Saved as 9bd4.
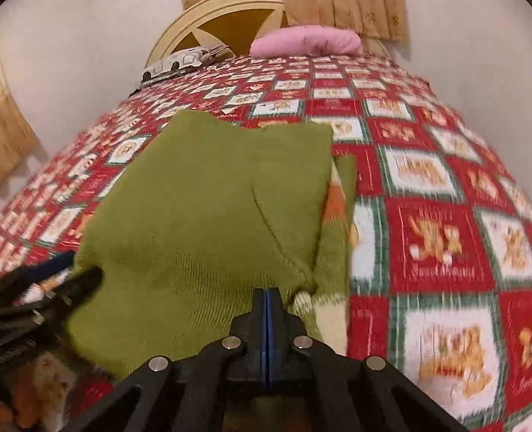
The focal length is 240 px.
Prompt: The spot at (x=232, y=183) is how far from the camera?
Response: 17.5 centimeters

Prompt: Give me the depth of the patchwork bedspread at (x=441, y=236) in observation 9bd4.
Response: 14.1 centimeters

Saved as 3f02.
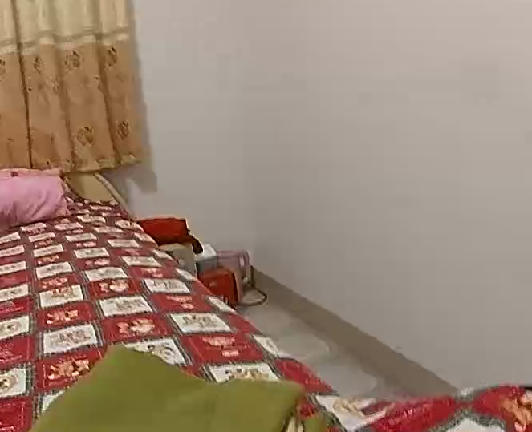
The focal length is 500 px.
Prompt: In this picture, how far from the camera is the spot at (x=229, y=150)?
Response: 230.6 centimeters

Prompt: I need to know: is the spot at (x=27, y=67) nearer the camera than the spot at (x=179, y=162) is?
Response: yes

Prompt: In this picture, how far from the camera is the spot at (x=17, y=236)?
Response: 128.4 centimeters

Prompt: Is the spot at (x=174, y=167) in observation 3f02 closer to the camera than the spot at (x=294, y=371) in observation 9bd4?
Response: no

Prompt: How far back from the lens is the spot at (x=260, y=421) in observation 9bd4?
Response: 7.6 centimeters

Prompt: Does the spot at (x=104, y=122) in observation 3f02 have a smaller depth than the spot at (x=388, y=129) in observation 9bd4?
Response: no

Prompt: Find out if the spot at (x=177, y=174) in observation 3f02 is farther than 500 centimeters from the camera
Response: no

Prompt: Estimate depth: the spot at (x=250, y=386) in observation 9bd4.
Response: 5.8 centimeters

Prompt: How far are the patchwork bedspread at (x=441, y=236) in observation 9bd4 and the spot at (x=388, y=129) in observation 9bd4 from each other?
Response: 19.0 centimeters

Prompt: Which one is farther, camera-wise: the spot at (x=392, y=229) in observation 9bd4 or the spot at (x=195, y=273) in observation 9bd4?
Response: the spot at (x=392, y=229) in observation 9bd4

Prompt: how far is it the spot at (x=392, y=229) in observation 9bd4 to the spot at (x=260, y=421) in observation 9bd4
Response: 14.7 centimeters

